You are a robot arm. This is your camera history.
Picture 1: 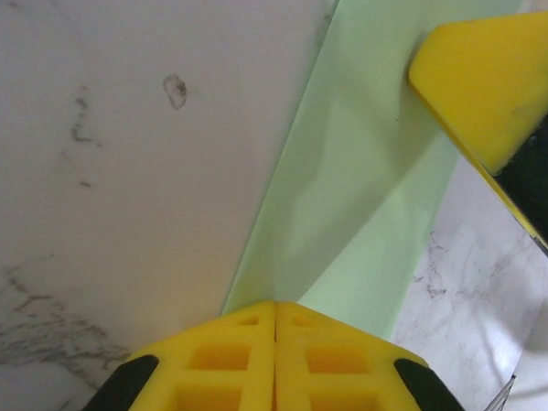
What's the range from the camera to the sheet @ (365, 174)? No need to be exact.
10 centimeters

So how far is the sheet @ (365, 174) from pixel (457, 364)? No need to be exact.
23 centimeters

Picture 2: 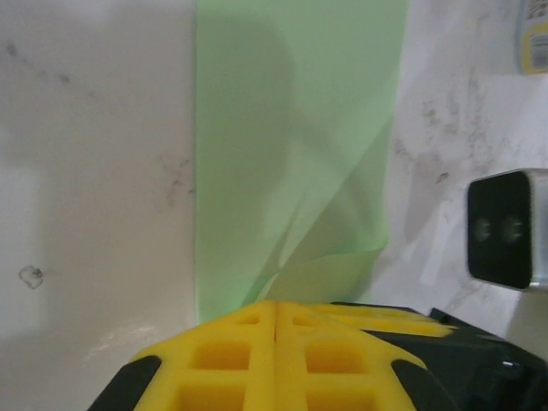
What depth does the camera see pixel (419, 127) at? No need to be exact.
18 centimeters

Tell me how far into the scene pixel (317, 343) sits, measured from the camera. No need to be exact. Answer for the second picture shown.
7 centimeters

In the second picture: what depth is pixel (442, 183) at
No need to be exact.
21 centimeters

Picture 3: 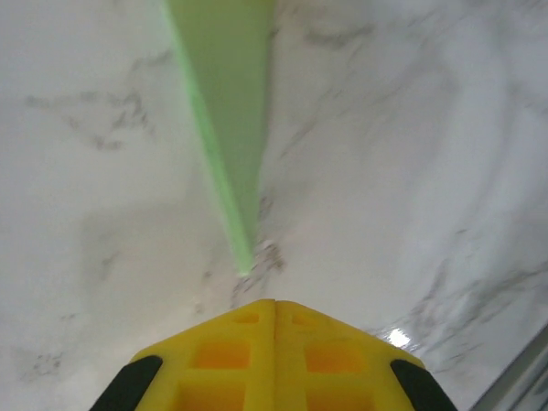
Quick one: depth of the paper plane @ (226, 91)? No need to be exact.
11 centimeters

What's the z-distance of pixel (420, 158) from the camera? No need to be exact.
15 centimeters

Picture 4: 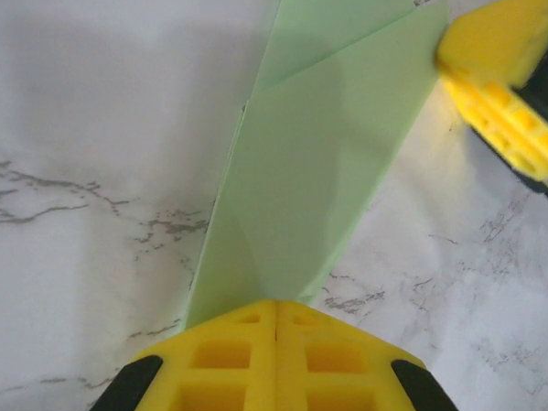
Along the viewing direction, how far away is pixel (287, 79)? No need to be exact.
9 centimeters

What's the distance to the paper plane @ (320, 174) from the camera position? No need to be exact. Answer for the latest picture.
10 centimeters

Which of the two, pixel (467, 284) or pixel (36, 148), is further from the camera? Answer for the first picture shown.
Pixel (467, 284)

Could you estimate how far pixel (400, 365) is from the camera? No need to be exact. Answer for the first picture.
6 centimeters

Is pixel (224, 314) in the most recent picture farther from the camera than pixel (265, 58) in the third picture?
No

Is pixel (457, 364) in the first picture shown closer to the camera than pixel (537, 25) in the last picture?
No

